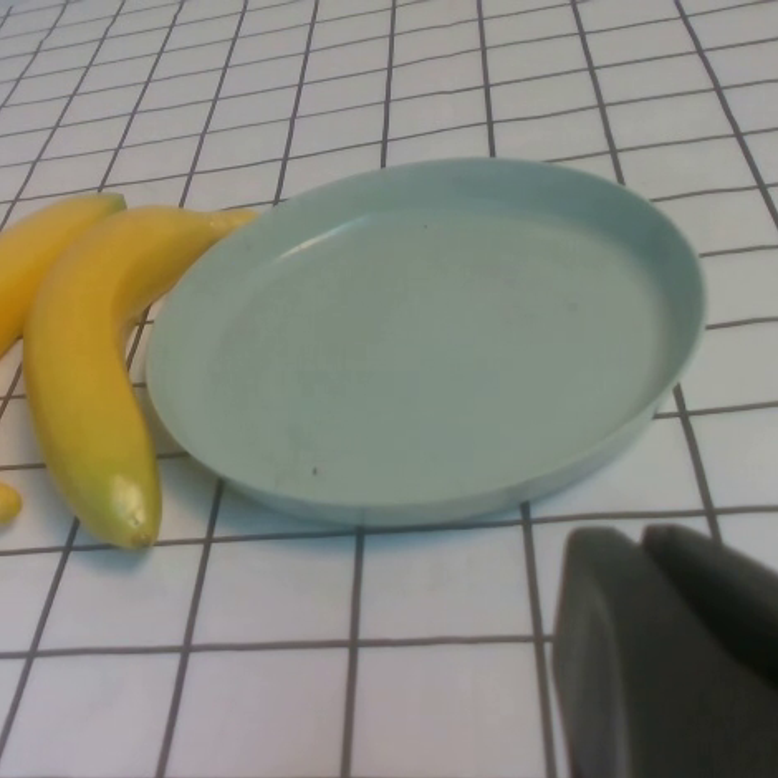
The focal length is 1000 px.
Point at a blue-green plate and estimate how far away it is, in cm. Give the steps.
Position in the image: (424, 343)
Opposite edges: (154, 402), (702, 283)
Apparent span = √((702 - 154)² + (402 - 283)²) = 561 px
Physical span ≈ 17.1 cm
Distance from the camera = focal length · physical span / apparent span = 1000 · 17.1 / 561 = 30.5 cm
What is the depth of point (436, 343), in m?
0.334
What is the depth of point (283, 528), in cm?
29.7
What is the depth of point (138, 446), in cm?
30.7
